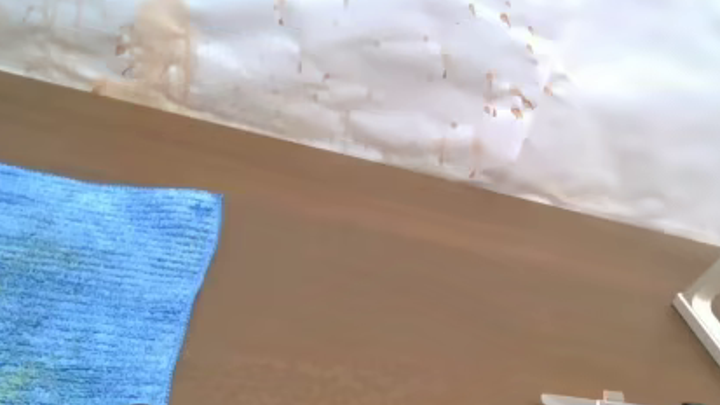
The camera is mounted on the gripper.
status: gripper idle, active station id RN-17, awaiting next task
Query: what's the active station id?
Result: the active station id is RN-17.
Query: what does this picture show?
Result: a blue cloth on a brown surface, with a wrinkled white sheet with brown stains along the top and bits of pale, hard-edged objects at the lower right.
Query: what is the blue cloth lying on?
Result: it's lying on a flat brown surface.
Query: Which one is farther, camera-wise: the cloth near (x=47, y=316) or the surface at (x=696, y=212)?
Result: The surface at (x=696, y=212)
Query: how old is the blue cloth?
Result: i can't tell its age from a photo.
